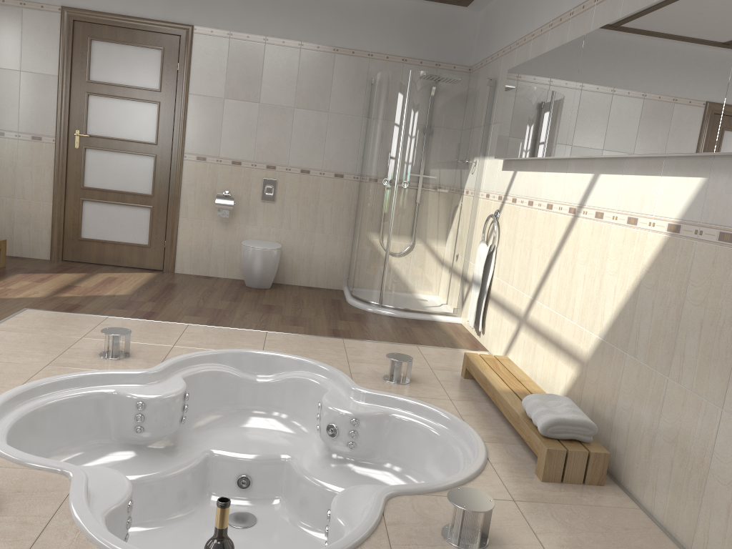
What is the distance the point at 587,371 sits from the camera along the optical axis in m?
2.91

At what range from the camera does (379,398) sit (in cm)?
318

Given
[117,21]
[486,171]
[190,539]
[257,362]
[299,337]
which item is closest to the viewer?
[190,539]

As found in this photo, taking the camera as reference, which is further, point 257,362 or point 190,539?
point 257,362

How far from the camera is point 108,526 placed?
6.61 feet

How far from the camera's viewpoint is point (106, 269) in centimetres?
545

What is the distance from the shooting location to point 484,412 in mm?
3150

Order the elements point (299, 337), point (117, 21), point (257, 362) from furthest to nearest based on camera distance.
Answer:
point (117, 21)
point (299, 337)
point (257, 362)

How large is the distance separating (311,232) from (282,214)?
30cm

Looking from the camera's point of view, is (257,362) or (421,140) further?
(421,140)

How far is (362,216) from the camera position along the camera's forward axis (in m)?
5.26

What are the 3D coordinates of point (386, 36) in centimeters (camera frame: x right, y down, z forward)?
(18, -208, 553)

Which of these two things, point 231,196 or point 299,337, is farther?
point 231,196

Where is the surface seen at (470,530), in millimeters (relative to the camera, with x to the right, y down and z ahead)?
(322, 794, 1964)

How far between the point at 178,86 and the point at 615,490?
4.62m

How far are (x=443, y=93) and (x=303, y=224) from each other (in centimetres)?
175

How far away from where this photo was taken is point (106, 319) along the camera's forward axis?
3.96m

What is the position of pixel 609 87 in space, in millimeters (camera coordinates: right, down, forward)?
(1081, -830, 2816)

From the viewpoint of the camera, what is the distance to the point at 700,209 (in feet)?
7.29

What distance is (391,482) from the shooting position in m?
3.10

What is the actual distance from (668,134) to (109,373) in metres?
2.61

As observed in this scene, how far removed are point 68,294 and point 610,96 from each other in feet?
12.1

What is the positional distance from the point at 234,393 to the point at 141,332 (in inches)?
28.1
